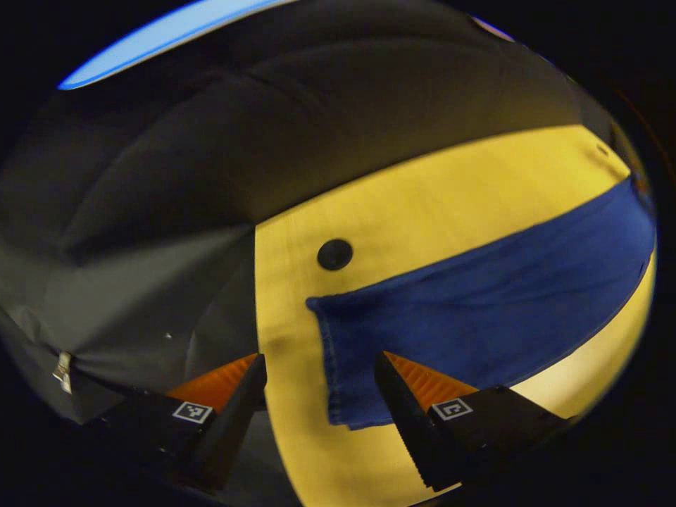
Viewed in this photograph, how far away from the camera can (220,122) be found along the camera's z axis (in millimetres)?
168

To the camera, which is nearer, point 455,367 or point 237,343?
point 455,367

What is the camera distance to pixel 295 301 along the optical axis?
0.304 metres

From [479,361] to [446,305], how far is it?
3.25 inches

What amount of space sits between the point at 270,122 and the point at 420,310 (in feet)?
0.921

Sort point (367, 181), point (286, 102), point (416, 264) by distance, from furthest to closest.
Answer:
1. point (367, 181)
2. point (416, 264)
3. point (286, 102)

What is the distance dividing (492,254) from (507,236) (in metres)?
0.045

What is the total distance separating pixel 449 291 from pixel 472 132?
12.94 inches

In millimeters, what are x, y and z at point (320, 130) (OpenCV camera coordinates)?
(-19, -166, 234)

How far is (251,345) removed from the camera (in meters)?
0.290

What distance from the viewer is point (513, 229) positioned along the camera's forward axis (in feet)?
0.797

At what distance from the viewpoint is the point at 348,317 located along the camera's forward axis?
25.9 centimetres

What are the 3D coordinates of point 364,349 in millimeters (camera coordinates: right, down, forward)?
(30, 120, 230)

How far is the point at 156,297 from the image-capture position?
28.4cm

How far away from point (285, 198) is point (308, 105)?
18.8 centimetres

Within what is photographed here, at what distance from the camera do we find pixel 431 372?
0.352 ft

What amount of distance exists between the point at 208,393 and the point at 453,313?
233 millimetres

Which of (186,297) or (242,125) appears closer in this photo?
(242,125)

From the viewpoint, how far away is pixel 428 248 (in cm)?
27.8

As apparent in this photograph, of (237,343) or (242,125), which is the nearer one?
(242,125)

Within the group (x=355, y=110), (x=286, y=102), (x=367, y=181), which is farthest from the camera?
(x=367, y=181)

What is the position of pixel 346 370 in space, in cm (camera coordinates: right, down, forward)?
(1.2, 14.7, 22.4)

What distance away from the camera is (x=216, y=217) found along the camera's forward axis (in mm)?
319
